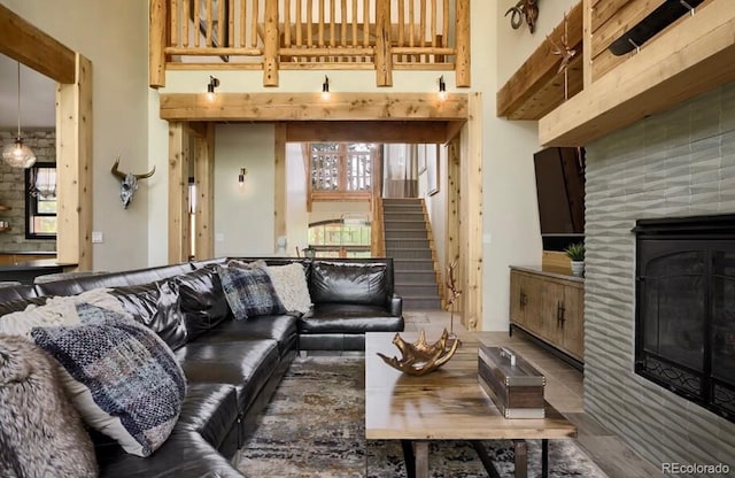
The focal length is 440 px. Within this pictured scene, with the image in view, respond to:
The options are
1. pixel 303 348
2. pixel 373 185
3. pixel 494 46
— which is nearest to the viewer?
pixel 303 348

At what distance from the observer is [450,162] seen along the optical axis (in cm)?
652

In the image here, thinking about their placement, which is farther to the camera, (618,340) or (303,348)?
(303,348)

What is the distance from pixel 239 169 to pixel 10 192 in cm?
365

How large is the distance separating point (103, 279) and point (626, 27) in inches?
114

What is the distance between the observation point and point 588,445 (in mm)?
2246

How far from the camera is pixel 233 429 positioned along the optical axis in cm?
183

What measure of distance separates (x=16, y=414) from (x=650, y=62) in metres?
2.22

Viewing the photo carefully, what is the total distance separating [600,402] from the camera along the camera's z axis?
251 centimetres

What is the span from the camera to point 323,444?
2221mm

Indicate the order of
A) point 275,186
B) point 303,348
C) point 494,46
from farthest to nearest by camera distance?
point 275,186 > point 494,46 > point 303,348

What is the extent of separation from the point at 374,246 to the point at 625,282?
681cm

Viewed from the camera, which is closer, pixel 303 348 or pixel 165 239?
pixel 303 348

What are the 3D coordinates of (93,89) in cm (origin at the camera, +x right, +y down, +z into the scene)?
(-267, -146, 429)

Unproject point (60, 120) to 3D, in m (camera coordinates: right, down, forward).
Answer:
(-2.80, -1.09, 4.01)

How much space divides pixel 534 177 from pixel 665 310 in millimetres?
3244

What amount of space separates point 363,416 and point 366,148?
994cm

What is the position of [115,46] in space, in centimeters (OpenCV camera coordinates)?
(-264, -201, 459)

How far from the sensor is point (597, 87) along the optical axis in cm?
205

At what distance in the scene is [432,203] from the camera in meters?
8.62

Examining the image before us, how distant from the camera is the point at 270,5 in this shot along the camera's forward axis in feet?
16.6

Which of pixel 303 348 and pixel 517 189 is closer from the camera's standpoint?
pixel 303 348

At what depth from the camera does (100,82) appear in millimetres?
4398
